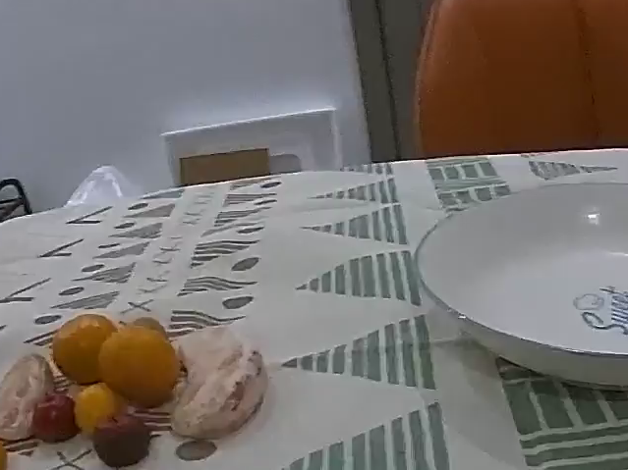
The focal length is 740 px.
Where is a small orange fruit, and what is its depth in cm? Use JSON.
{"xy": [75, 349], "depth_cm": 38.3}
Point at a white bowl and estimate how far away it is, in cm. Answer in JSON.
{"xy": [589, 284], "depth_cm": 38.9}
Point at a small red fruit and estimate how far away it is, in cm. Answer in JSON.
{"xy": [53, 421], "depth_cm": 34.6}
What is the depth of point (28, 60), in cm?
185.5
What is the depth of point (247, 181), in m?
0.675
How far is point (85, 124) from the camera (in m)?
1.925
